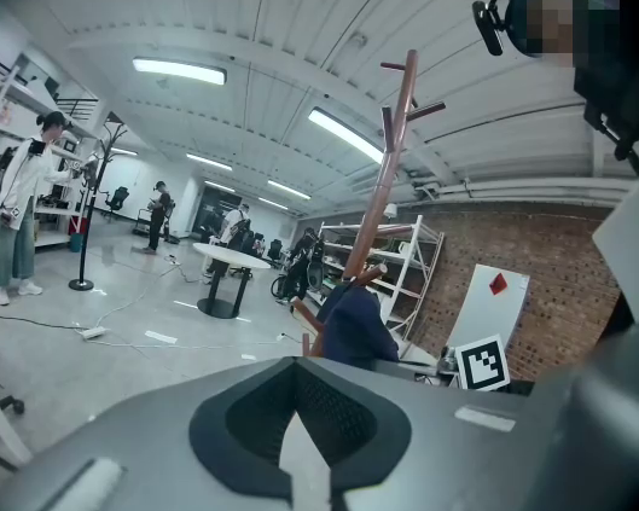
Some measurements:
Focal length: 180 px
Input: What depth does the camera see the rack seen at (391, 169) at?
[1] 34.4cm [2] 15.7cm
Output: 1
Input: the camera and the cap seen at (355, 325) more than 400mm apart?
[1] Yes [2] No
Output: 2
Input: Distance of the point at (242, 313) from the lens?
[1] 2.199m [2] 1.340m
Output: 1
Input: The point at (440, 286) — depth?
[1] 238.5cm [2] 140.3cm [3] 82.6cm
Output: 1
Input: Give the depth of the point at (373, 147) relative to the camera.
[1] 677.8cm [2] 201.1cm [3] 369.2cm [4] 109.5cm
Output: 2
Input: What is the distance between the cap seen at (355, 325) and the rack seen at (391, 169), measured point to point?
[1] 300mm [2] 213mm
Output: 1
